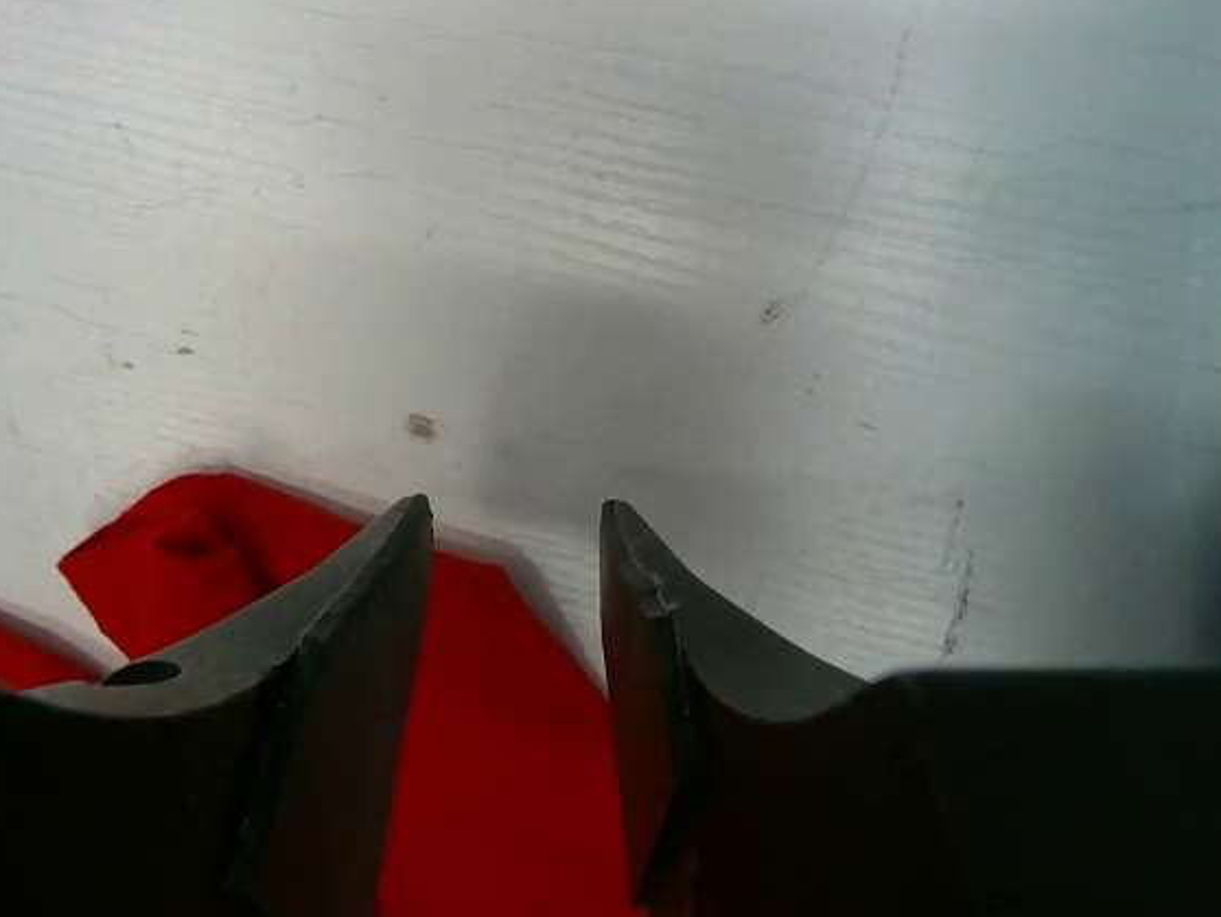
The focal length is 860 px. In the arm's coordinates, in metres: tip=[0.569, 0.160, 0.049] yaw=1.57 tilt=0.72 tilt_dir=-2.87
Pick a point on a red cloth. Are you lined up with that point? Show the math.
Red cloth: at (508, 834)
Spot straight below the gripper: (549, 477)
Gap right in the picture ~ -0.009 m
Gap up in the picture ~ -0.084 m
Picture right, in the arm's axes = (cos(yaw), sin(yaw)) = (cos(1.57), sin(1.57)) = (0.001, 1.000)
Picture up, in the arm's axes = (-sin(yaw), cos(yaw)) = (-1.000, 0.001)
Move = gap right * picture right + gap up * picture up = -0.009 * (0.001, 1.000) + (-0.084) * (-1.000, 0.001) = (0.084, -0.009) m
New position = tip + move = (0.569, 0.160) + (0.084, -0.009) = (0.653, 0.151) m
Distance to move = sqrt(0.084**2 + (-0.009)**2) = 0.084 m
Lined up (within 0.02 m)? 0.084 >= 0.02, so no
